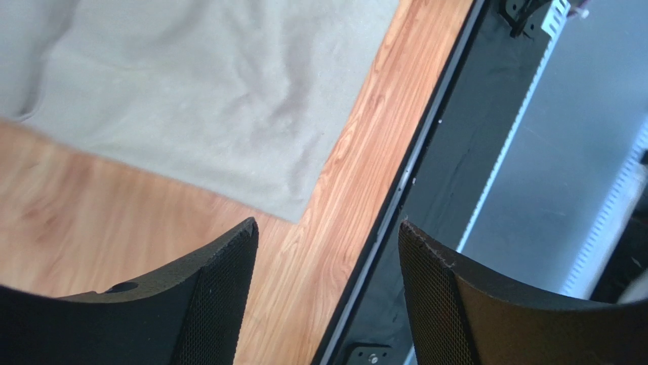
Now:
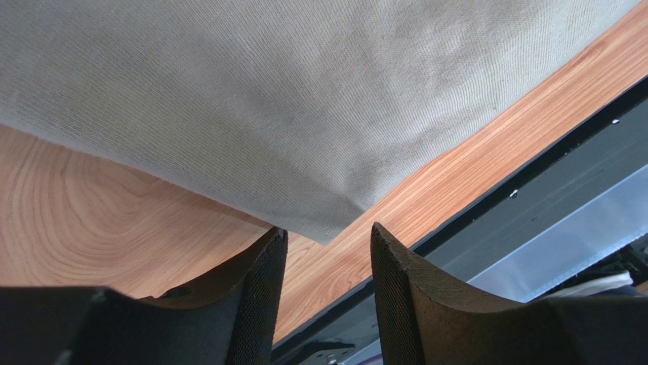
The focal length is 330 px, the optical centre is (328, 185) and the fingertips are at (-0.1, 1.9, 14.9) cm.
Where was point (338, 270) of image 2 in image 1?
[327, 260]
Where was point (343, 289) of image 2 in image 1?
[343, 279]
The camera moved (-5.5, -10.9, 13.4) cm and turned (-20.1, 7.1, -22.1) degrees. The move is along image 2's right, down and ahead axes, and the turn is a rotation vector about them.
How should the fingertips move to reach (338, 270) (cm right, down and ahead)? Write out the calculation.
Match in image 1: (327, 260)
Lens distortion: small
With the camera's turn undone = (327, 260) rotated by (20.1, -7.1, 22.1) degrees = (281, 132)
Shift in y = 132 - 270 = -138 px
Pixels from centre = 132 - 185 = -53 px
Depth = (focal length * move down - pixels from centre * move ahead) / shift = (330 * (-10.9) - (-53) * 13.4) / (-138) = (-3597 - (-710.2)) / (-138) = -2886.8 / (-138) = 20.9 cm
Right of the camera = (x - centre x) * depth / focal length = (338 - 328) * 20.9 / 330 = 0.6 cm
Down from the camera = (y - centre y) * depth / focal length = (270 - 185) * 20.9 / 330 = 5.4 cm
Offset = (right, down, depth) - fingertips = (0.6, 5.4, 20.9) - (-0.1, 1.9, 14.9) = (0.7, 3.5, 6.0) cm
Between the fingers? no
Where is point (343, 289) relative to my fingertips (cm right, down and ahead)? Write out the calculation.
Match in image 1: (343, 279)
Lens distortion: small
With the camera's turn undone = (343, 279) rotated by (20.1, -7.1, 22.1) degrees = (289, 155)
Shift in y = 155 - 289 = -134 px
Pixels from centre = 155 - 185 = -30 px
Depth = (focal length * move down - pixels from centre * move ahead) / shift = (330 * (-10.9) - (-30) * 13.4) / (-134) = (-3597 - (-402)) / (-134) = -3195 / (-134) = 23.8 cm
Right of the camera = (x - centre x) * depth / focal length = (343 - 328) * 23.8 / 330 = 1.1 cm
Down from the camera = (y - centre y) * depth / focal length = (289 - 185) * 23.8 / 330 = 7.5 cm
Offset = (right, down, depth) - fingertips = (1.1, 7.5, 23.8) - (-0.1, 1.9, 14.9) = (1.2, 5.6, 8.9) cm
Between the fingers? no
